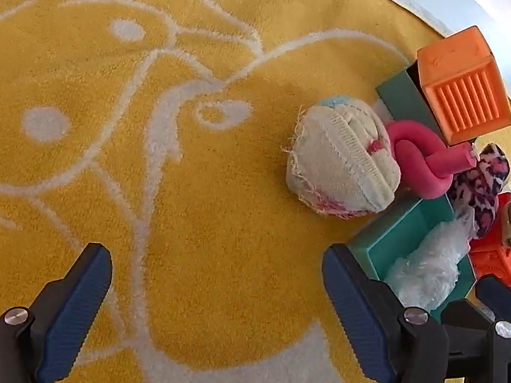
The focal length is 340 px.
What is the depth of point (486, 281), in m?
0.154
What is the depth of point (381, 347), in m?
0.065
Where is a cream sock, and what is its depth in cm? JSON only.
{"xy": [343, 161], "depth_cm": 14.6}
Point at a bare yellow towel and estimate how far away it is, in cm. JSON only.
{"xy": [102, 156], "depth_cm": 15.7}
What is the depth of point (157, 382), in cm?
13.4
